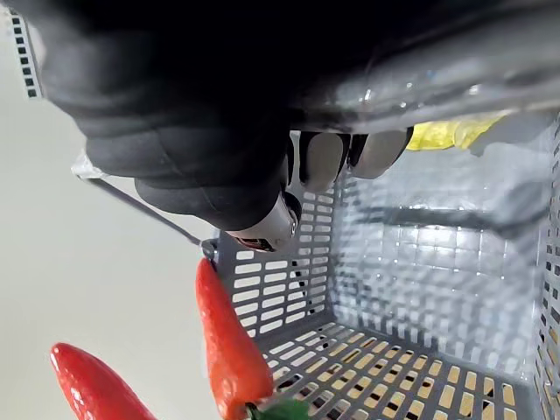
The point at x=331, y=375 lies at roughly 25.5cm from the camera.
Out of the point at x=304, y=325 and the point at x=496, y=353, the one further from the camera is the point at x=304, y=325.
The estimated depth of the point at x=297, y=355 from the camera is 28.4cm.
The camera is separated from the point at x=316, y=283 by 36.6cm.
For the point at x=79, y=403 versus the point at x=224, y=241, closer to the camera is the point at x=79, y=403.
